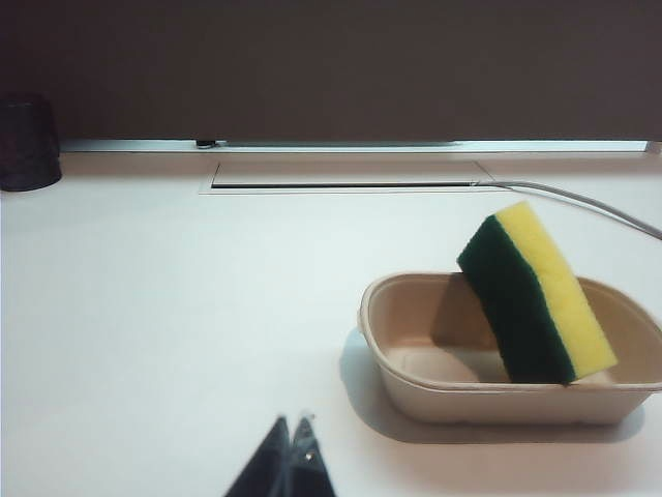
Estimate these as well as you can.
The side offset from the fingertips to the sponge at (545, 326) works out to five inches right.
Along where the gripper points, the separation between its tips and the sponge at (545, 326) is six inches.
